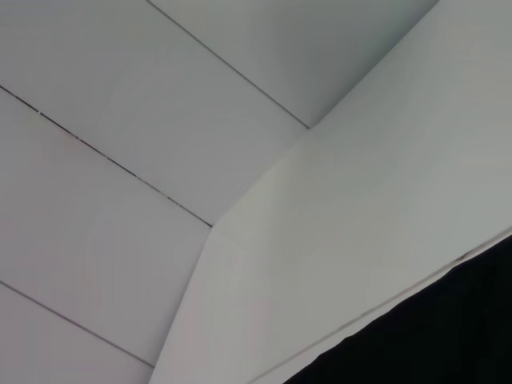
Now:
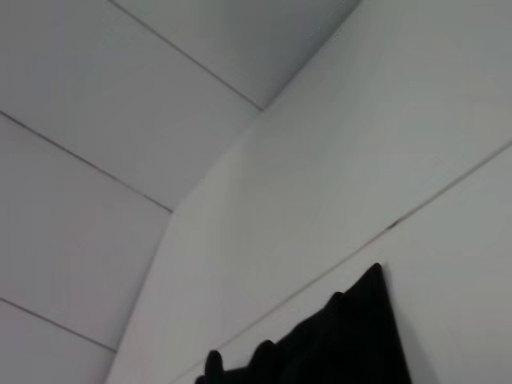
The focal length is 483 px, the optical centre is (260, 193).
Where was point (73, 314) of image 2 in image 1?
[113, 326]
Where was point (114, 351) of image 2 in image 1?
[152, 366]
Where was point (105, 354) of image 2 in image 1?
[142, 369]
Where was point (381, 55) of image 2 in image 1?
[441, 77]
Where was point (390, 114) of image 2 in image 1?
[454, 138]
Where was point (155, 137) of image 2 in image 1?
[200, 152]
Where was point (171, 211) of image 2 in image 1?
[211, 226]
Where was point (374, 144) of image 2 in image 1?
[436, 169]
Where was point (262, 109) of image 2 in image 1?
[309, 127]
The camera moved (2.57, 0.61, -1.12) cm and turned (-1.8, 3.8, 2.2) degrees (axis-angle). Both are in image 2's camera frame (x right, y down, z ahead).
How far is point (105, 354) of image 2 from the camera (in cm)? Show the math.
In image 1: (142, 369)
Lens distortion: small
Corrected for the turn = (142, 369) rotated by (1.8, -3.8, -2.2) degrees = (116, 360)
Shift in x = 116 − 105 = 11 px
Pixels from centre = 116 − 260 = -144 px
Depth = (focal length × move right − pixels from centre × move ahead) / shift = (483 × 2.57 − (-144) × (-1.12)) / 11 = (1241.31 − 161.28) / 11 = 1080.03 / 11 = 98.2 cm
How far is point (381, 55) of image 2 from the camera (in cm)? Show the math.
In image 1: (441, 77)
Lens distortion: small
Corrected for the turn = (441, 77) rotated by (1.8, -3.8, -2.2) degrees = (402, 57)
Shift in x = 402 − 381 = 21 px
Pixels from centre = 402 − 260 = 142 px
Depth = (focal length × move right − pixels from centre × move ahead) / shift = (483 × 2.57 − 142 × (-1.12)) / 21 = (1241.31 − (-159.04)) / 21 = 1400.35 / 21 = 66.7 cm
